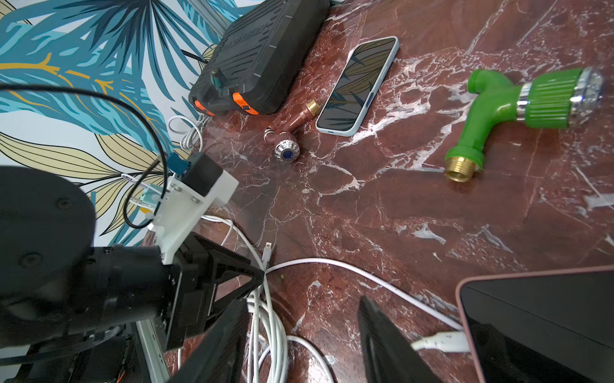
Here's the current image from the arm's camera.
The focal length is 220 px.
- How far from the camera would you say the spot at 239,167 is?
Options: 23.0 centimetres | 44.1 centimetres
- 44.1 centimetres
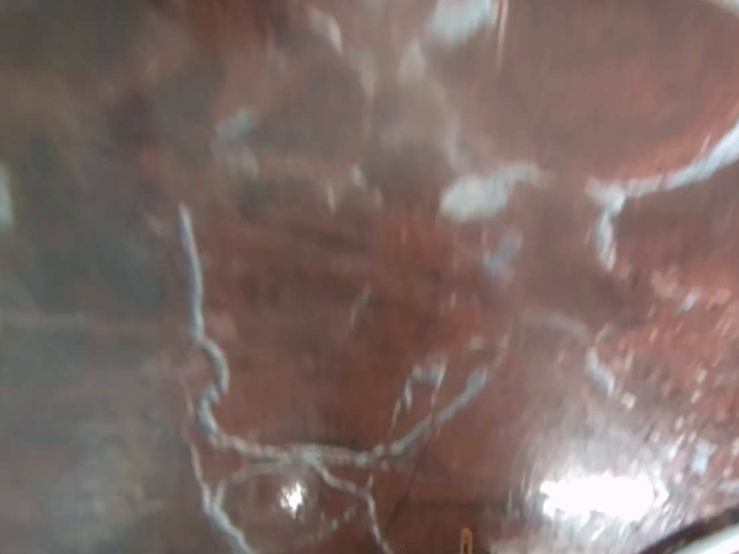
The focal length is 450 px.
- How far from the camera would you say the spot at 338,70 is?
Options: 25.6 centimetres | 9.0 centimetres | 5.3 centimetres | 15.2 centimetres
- 9.0 centimetres
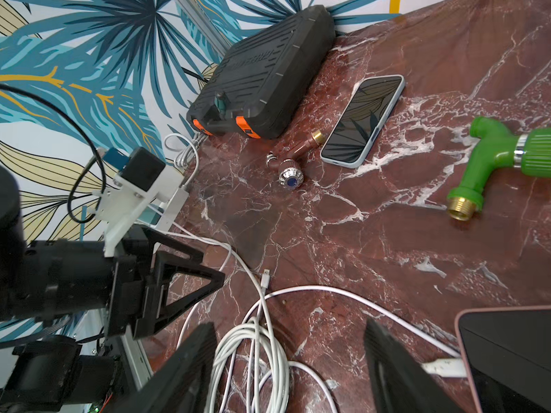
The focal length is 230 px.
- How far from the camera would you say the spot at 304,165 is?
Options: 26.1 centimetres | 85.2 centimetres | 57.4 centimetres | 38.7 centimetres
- 38.7 centimetres
